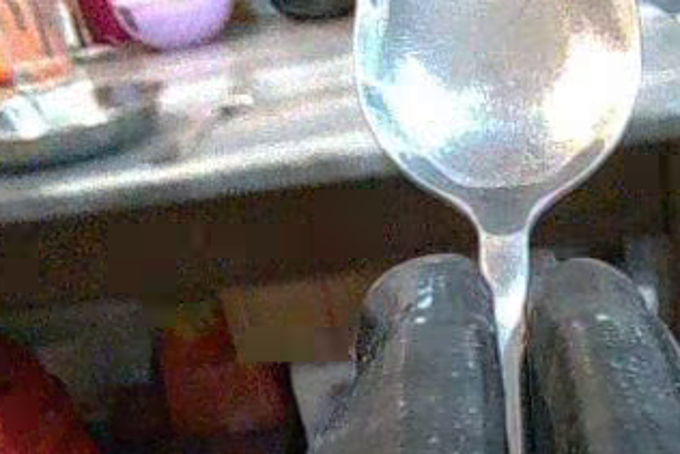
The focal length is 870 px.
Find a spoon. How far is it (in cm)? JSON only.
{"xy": [498, 13], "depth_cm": 11.6}
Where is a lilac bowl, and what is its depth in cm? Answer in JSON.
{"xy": [181, 13], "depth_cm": 97.4}
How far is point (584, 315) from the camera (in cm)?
8.2
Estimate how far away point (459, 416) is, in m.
0.066
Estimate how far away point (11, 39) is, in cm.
83.9
